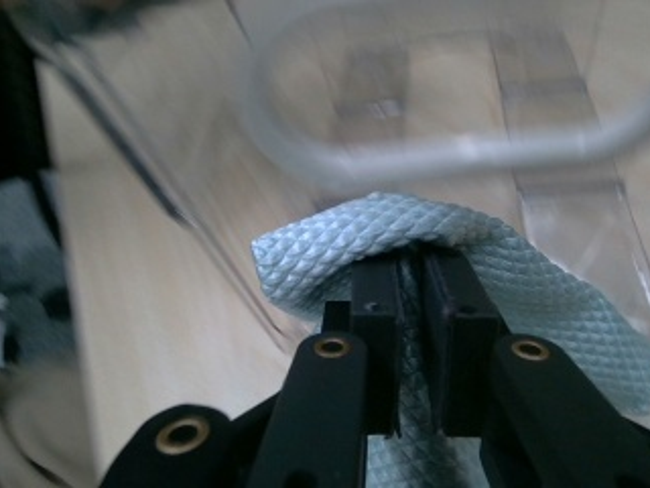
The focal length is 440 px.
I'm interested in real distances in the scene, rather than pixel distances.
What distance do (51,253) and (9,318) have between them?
0.647 ft

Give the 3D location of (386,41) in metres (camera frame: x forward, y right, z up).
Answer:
(0.321, 0.046, 0.149)

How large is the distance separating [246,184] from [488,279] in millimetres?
175

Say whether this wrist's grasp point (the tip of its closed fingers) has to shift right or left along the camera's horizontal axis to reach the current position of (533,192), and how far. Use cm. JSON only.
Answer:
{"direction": "right", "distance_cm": 8.2}

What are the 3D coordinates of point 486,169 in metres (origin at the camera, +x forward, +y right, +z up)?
(0.219, 0.083, 0.038)

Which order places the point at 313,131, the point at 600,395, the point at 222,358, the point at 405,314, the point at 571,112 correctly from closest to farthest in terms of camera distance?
the point at 600,395 < the point at 405,314 < the point at 222,358 < the point at 571,112 < the point at 313,131

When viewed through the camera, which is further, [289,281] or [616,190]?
[616,190]

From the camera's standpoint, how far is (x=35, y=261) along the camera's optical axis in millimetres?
1246

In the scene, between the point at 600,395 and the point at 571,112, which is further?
the point at 571,112

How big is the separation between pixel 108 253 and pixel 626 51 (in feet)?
1.06

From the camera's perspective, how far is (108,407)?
0.18m

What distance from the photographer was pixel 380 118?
0.27 meters

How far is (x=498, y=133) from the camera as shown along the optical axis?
234mm

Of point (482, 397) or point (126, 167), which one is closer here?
point (482, 397)

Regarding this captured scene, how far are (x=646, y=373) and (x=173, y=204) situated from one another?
232 millimetres

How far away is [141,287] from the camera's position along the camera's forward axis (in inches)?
8.74

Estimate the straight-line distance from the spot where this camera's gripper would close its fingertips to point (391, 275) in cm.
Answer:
2.5

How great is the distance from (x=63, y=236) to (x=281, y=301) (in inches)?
8.37

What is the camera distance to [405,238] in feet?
0.31

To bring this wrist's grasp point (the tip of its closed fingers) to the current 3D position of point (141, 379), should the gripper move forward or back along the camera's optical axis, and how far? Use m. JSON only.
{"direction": "forward", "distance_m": 0.078}

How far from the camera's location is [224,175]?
0.861 feet

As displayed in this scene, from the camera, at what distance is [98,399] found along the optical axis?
18.9 centimetres

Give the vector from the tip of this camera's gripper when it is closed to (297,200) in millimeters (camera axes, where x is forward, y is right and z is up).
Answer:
(125, -32, 30)

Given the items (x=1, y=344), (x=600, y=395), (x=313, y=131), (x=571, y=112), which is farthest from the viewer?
(x=1, y=344)

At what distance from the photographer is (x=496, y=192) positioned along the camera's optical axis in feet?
0.69

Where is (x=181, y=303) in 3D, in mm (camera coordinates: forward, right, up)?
(210, -65, -28)

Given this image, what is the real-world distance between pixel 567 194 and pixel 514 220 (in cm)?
3.0
